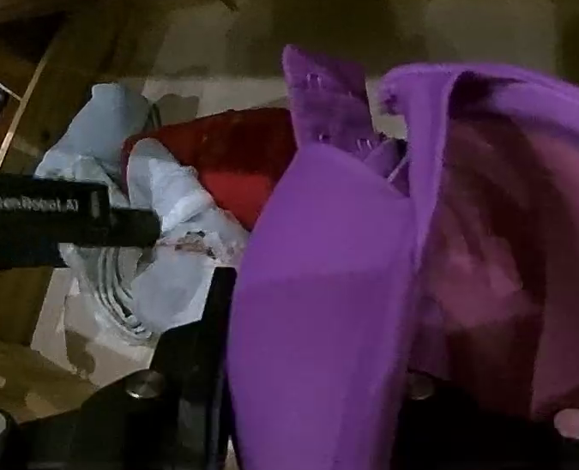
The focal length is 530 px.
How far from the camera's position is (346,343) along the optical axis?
7.4 cm

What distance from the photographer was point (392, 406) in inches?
2.65

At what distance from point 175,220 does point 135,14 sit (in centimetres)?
21.4

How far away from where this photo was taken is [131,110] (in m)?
0.305

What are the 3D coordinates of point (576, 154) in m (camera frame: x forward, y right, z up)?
(0.085, 0.052, 0.013)

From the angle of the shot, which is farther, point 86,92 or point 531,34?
point 86,92

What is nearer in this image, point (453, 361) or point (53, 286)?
point (453, 361)

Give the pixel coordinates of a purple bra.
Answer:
(467, 262)

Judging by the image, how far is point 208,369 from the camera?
3.48 inches

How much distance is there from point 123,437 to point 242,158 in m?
0.185

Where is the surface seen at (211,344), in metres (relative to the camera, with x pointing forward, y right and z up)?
(0.094, -0.014, -0.020)

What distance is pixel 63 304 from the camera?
1.083 feet

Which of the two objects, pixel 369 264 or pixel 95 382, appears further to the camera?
pixel 95 382

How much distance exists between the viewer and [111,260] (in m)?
0.247

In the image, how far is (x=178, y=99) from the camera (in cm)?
34.1

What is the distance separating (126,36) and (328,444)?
37.1 cm

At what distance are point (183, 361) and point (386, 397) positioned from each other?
0.040 metres

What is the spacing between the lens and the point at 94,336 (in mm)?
311
